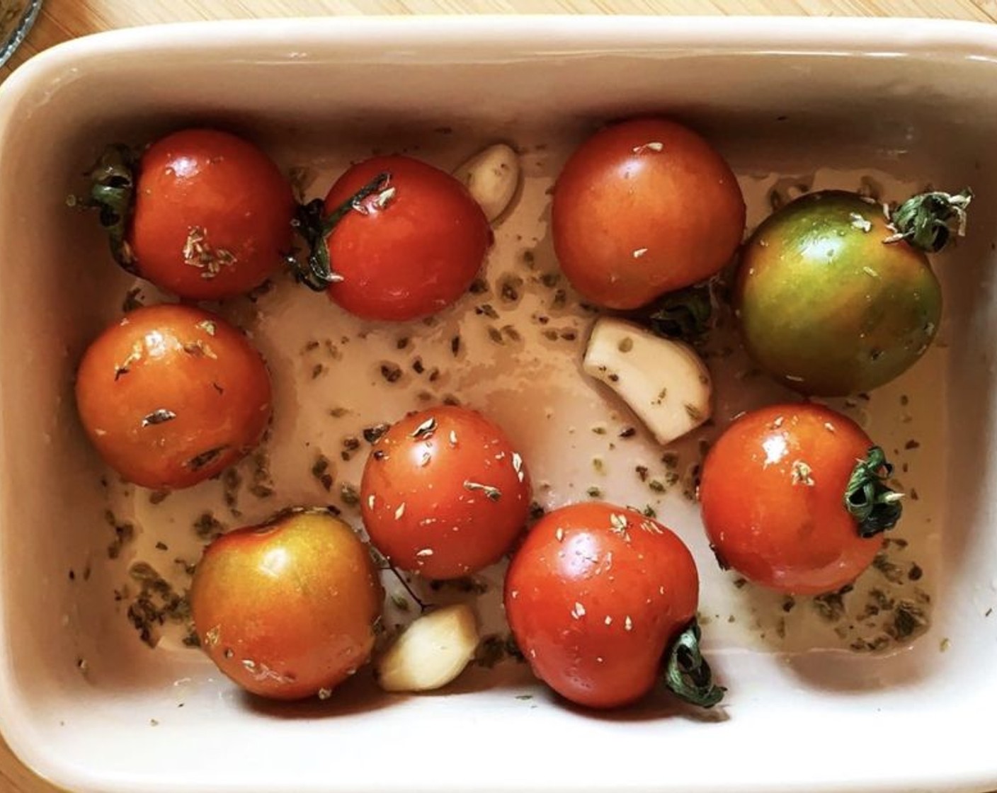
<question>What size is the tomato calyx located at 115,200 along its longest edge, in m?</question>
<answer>About 0.02m.</answer>
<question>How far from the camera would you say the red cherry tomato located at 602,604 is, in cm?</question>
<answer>About 34cm.</answer>
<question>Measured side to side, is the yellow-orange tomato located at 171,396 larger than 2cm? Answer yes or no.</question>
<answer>Yes.</answer>
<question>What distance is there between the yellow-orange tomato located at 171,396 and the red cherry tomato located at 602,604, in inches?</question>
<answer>About 3in.</answer>
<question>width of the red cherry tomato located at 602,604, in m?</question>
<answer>About 0.03m.</answer>
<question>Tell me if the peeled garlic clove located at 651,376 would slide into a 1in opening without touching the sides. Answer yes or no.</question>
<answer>Yes.</answer>
